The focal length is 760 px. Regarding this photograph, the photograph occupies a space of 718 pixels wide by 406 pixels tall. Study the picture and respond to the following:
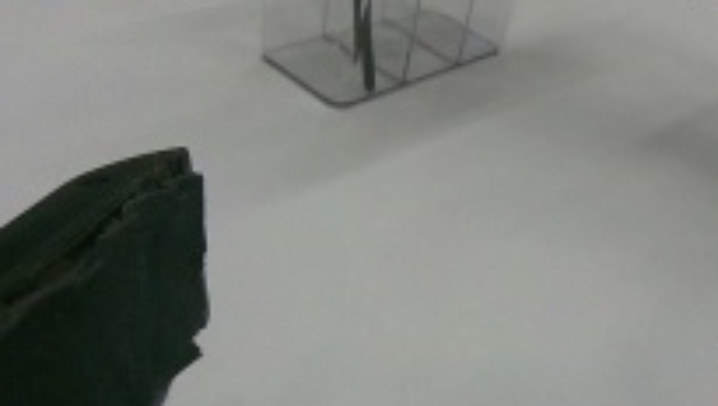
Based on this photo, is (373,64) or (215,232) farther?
(373,64)

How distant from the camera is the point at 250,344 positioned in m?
0.244

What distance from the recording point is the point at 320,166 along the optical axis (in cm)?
31.9

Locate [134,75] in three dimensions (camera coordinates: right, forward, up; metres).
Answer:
(-0.096, 0.356, 0.057)

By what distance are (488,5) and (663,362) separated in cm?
21.3

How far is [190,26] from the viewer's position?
1.305ft

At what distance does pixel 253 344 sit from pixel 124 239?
0.563 feet

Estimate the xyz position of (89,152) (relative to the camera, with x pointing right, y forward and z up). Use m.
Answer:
(-0.099, 0.309, 0.020)

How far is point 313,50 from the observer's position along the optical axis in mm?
355

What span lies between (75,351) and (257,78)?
0.305 m

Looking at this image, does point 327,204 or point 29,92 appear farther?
point 29,92

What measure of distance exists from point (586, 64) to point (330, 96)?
16.4cm

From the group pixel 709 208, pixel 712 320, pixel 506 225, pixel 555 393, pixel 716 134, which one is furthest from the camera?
pixel 716 134

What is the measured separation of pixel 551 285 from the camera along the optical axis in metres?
0.279

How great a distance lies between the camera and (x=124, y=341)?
0.078 m

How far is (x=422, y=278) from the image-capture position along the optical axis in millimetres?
274

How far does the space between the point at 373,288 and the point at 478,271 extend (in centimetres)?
4.1

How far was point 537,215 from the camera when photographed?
0.311 m

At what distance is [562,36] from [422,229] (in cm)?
22.0

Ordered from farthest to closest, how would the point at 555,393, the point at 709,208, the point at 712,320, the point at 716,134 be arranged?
the point at 716,134
the point at 709,208
the point at 712,320
the point at 555,393

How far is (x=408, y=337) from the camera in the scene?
252 mm

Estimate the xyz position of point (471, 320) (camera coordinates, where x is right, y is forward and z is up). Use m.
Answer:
(0.039, 0.261, -0.040)

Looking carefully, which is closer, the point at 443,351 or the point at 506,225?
the point at 443,351
